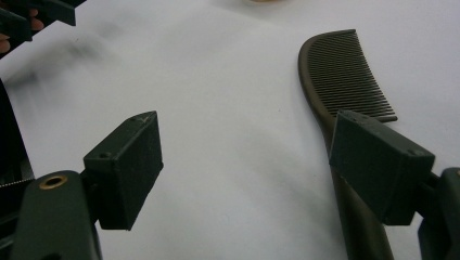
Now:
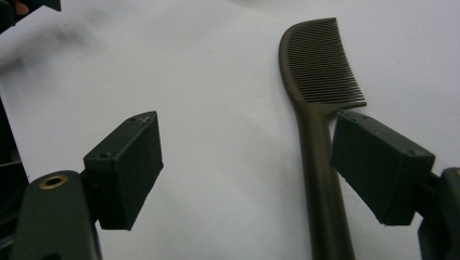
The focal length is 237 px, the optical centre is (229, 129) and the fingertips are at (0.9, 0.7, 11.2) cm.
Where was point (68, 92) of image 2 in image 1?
[82, 106]
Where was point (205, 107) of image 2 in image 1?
[222, 121]
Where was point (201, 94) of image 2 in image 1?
[217, 108]
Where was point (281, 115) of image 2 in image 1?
[304, 129]
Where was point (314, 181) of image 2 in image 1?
[346, 197]
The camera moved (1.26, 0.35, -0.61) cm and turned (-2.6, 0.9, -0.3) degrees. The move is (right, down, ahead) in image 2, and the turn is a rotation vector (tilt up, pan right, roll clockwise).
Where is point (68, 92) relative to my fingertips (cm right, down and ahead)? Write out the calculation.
In image 1: (82, 106)
Lens distortion: small
Corrected for the turn = (82, 106) rotated by (2.6, -0.9, 0.3) degrees = (76, 94)
Shift in x = 76 − 68 = 8 px, too small to triangulate
Estimated depth ≈ 27.5 cm
Right of the camera ≈ -18.9 cm
Down from the camera ≈ -4.4 cm
From the fingertips = (right, down, depth) − fingertips = (-18.9, -4.4, 27.5) − (0.9, 0.7, 11.2) = (-19.8, -5.1, 16.3) cm
Between the fingers? no
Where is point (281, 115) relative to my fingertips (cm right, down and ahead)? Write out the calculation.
In image 1: (304, 129)
Lens distortion: small
Corrected for the turn = (304, 129) rotated by (2.6, -0.9, 0.3) degrees = (300, 119)
Shift in x = 300 − 281 = 19 px
Pixels from centre = 300 − 229 = 71 px
Depth = (focal length × move right − pixels from centre × move ahead) ÷ shift = (237 × 1.26 − 71 × (-0.61)) ÷ 19 = (298.62 − (-43.31)) ÷ 19 = 341.93 ÷ 19 = 18.0 cm
Right of the camera = (x − centre x) × depth ÷ focal length = (281 − 229) × 18.0 ÷ 237 = 3.9 cm
Down from the camera = (y − centre y) × depth ÷ focal length = (115 − 129) × 18.0 ÷ 237 = -1.1 cm
From the fingertips = (right, down, depth) − fingertips = (3.9, -1.1, 18.0) − (0.9, 0.7, 11.2) = (3.0, -1.8, 6.8) cm
Between the fingers? no
